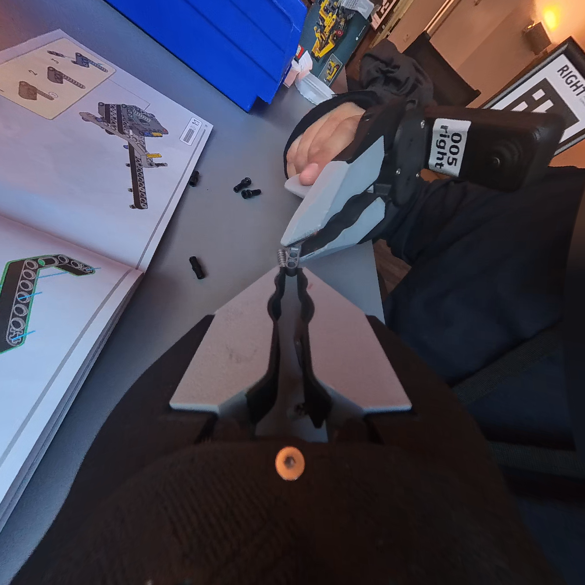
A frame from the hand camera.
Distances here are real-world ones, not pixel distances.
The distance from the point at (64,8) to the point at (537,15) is 6.225 m.
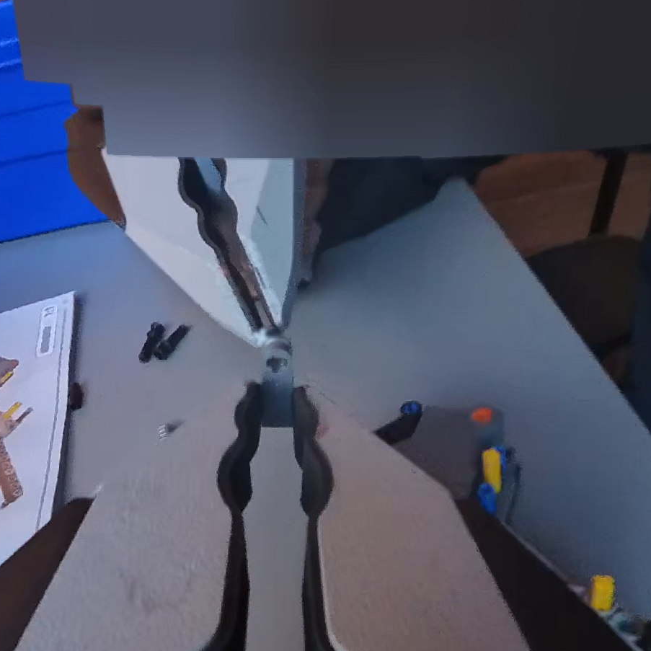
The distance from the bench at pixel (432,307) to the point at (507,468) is 0.119 m.
